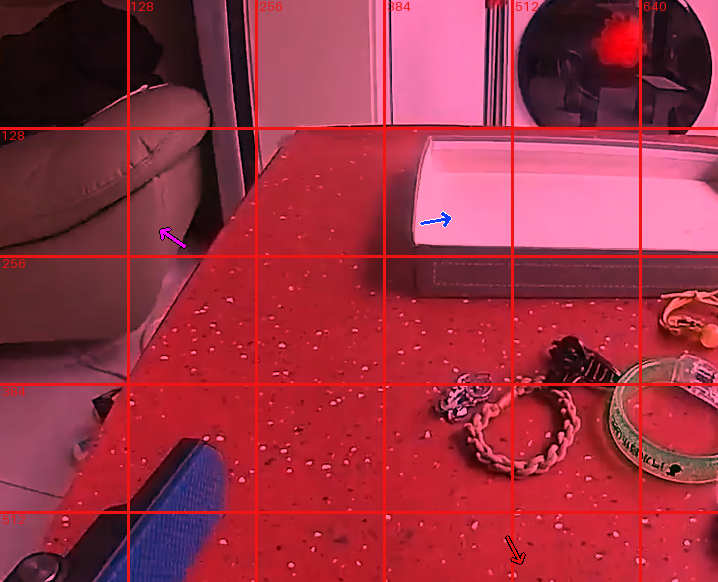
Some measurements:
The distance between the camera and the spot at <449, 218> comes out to 447 millimeters.
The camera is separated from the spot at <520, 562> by 204 millimeters.
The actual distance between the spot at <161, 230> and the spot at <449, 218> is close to 751 millimeters.
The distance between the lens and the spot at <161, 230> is 1054 millimeters.
